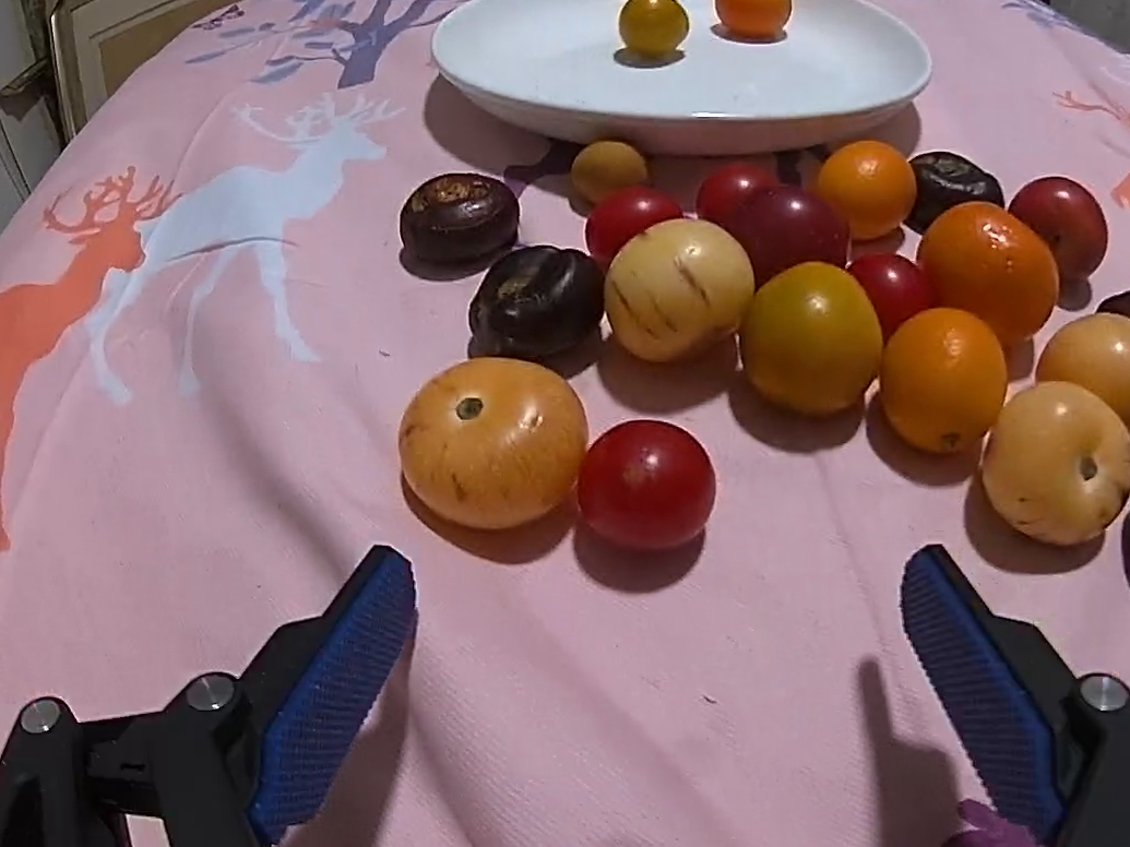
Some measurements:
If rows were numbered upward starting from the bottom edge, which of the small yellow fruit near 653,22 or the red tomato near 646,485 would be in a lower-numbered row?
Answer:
the red tomato
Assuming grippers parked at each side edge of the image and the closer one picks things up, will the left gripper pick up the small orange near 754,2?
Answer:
no
